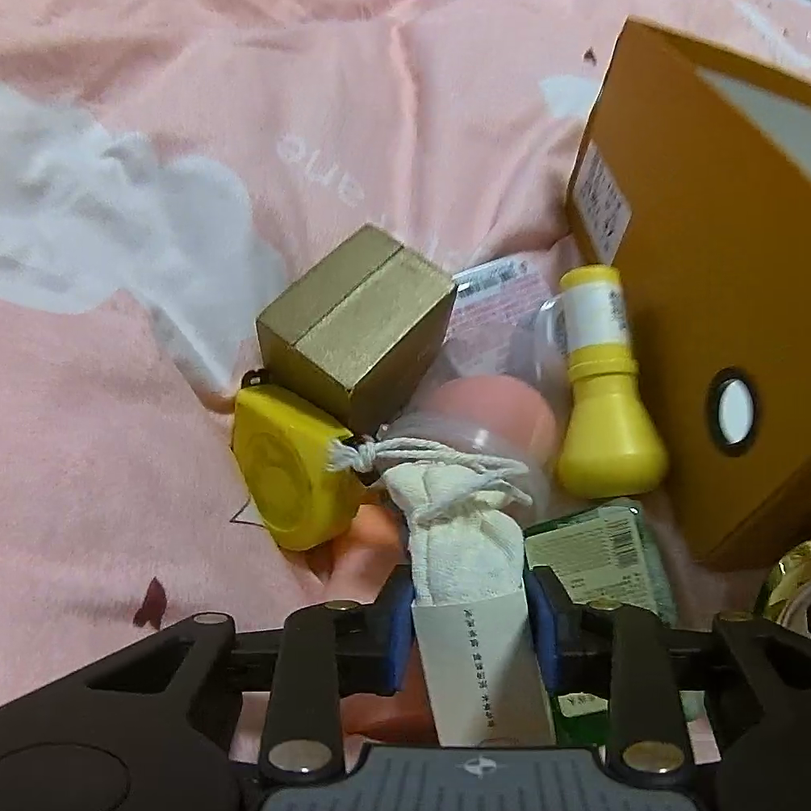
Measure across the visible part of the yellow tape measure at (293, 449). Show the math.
Actual size ≈ 5.8 cm
Edge pixels: (269, 384), (329, 541)
Size in pixels = √((329 − 269)² + (541 − 384)²) = 168 px
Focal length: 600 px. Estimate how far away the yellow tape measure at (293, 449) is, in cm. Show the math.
Distance from the camera = focal length × actual size ÷ size in pixels = 600 × 5.8 ÷ 168 = 20.7 cm
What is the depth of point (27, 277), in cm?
13.7
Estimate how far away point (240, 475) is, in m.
0.19
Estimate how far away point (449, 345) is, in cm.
24.6
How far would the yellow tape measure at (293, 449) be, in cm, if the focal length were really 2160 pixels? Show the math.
Distance from the camera = focal length × actual size ÷ size in pixels = 2160 × 5.8 ÷ 168 = 74.6 cm
